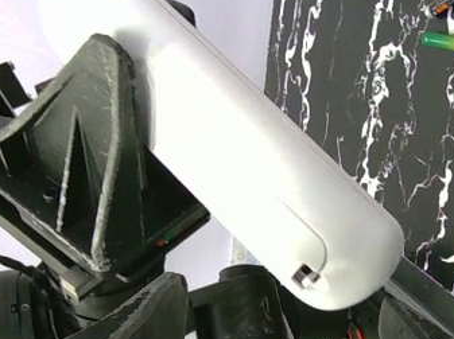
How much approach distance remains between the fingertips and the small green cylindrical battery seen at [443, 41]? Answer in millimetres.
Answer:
The small green cylindrical battery seen at [443, 41] is 261mm ahead.
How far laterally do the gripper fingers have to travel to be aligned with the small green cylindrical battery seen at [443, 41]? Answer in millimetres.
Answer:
Estimate: 113mm right.
